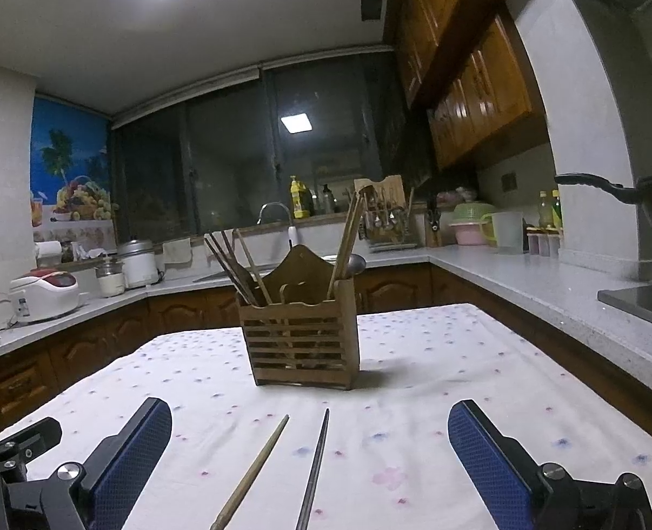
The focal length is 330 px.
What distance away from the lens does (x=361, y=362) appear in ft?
1.580

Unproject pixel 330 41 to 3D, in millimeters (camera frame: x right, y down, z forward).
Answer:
(50, -1560, 1940)

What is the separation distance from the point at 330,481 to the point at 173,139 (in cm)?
259.2

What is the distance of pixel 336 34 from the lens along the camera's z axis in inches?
72.92

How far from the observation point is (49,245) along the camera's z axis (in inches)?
56.66

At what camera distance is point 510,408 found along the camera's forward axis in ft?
0.924

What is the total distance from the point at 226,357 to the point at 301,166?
1798mm

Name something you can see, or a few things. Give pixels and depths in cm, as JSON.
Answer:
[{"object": "wooden chopstick", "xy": [235, 500], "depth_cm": 20.9}, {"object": "flowered tablecloth", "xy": [408, 474], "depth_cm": 22.4}, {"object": "metal chopstick", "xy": [309, 490], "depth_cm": 22.0}, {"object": "wooden slatted utensil holder", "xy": [303, 345], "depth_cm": 41.5}]

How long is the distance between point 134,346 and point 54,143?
1.545 m

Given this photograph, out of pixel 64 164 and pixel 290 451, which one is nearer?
pixel 290 451

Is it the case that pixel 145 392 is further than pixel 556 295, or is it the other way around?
pixel 556 295

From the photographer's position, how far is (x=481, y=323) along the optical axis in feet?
1.820

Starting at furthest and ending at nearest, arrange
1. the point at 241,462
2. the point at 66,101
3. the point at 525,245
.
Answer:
1. the point at 66,101
2. the point at 525,245
3. the point at 241,462

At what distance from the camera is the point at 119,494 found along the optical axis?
0.185ft

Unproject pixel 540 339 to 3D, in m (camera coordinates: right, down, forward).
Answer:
(0.373, 0.117, 0.479)

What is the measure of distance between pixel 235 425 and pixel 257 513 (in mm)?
146

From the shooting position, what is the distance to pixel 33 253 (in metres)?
1.296

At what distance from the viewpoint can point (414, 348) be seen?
502 mm
